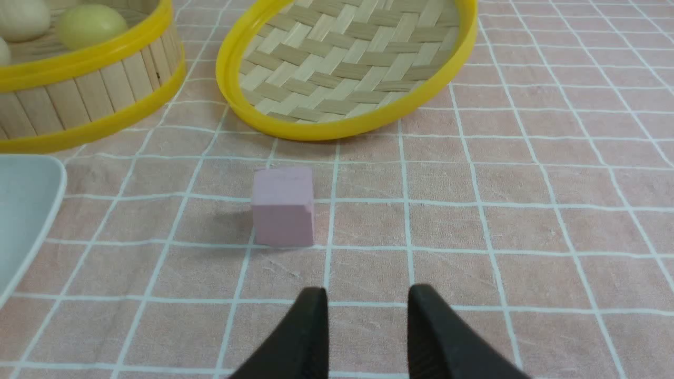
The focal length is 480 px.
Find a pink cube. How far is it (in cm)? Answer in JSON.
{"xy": [281, 201], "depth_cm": 26.7}
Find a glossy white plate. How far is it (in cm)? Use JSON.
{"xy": [33, 175], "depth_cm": 31.3}
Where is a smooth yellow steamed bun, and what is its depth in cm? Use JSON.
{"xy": [90, 24], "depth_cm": 41.4}
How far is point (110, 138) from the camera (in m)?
0.376
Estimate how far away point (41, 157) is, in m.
0.314
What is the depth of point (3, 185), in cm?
31.8
